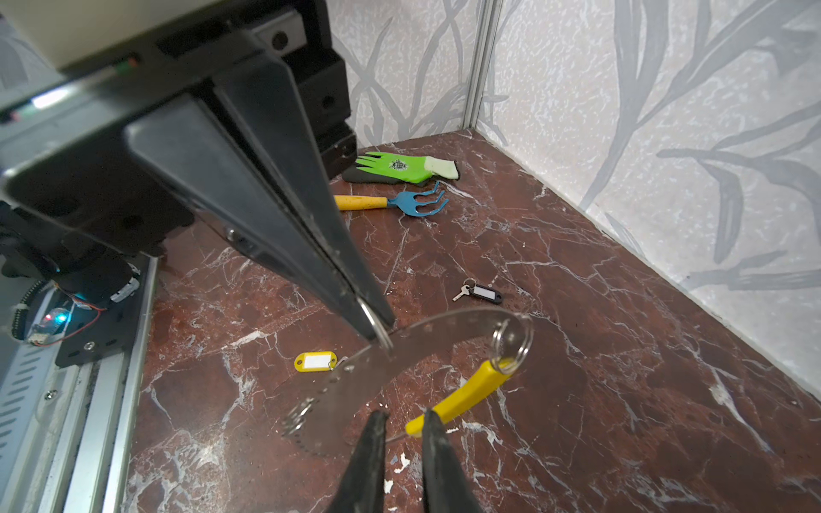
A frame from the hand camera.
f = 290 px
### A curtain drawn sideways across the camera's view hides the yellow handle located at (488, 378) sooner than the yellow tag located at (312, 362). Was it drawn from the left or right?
right

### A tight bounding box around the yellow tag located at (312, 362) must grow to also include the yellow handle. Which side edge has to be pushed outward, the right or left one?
right

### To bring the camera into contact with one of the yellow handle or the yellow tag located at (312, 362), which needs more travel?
the yellow tag

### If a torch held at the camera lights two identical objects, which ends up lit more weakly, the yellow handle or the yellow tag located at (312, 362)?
the yellow tag

